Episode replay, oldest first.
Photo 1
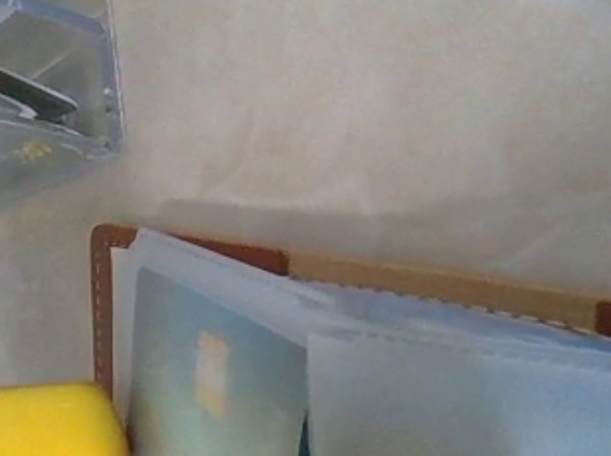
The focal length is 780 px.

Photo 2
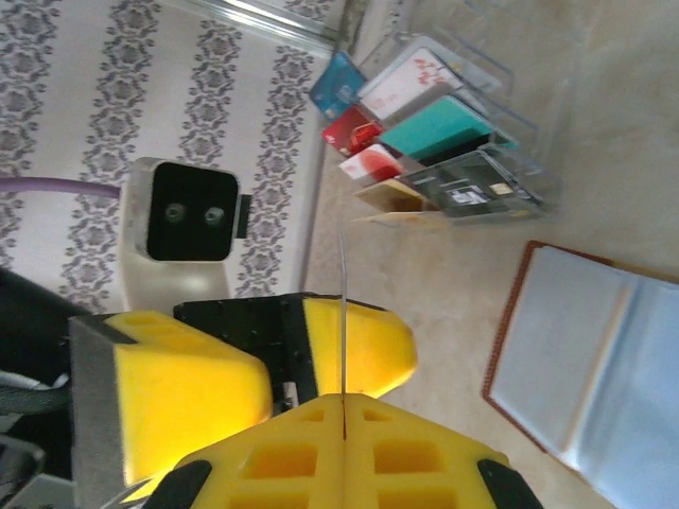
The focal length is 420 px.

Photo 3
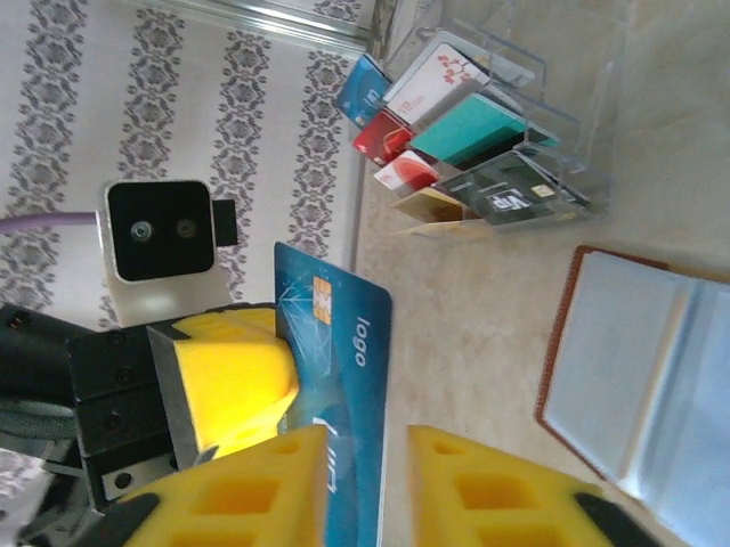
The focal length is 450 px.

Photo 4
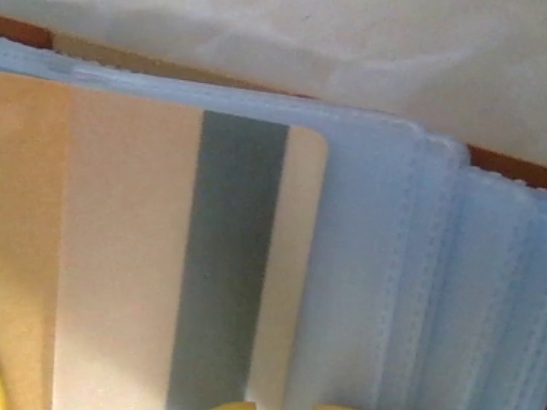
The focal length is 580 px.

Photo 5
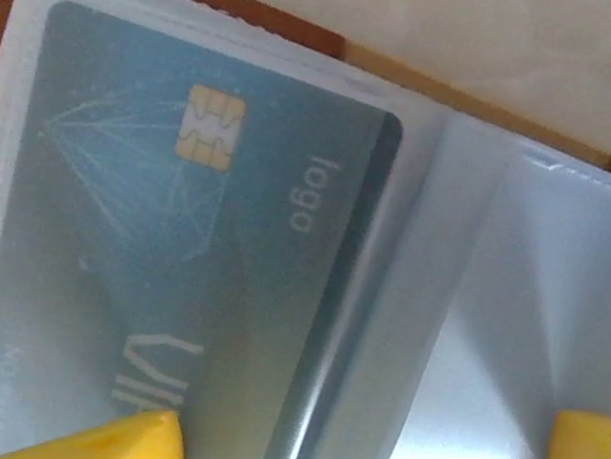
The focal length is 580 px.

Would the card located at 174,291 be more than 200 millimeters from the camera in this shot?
no
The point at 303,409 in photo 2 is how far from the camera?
81 millimeters
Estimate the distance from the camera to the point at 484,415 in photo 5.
86 millimeters
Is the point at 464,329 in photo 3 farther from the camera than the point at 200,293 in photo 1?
yes
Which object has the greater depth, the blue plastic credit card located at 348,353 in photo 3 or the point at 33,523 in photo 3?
the point at 33,523 in photo 3
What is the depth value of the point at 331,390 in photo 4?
84 millimeters
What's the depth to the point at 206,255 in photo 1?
118 millimeters
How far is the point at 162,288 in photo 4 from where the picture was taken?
88 millimeters
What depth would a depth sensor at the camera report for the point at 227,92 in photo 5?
83 millimeters
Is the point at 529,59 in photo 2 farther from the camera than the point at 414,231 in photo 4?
yes
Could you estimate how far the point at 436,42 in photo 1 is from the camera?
87 millimeters
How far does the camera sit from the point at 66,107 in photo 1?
143 millimeters
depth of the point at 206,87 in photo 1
121 millimeters
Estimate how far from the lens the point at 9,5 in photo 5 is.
90 millimeters
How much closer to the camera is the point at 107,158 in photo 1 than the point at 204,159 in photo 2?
566 millimeters
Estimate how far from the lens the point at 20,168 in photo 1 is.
162 millimeters
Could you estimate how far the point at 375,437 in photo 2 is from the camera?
71 millimeters
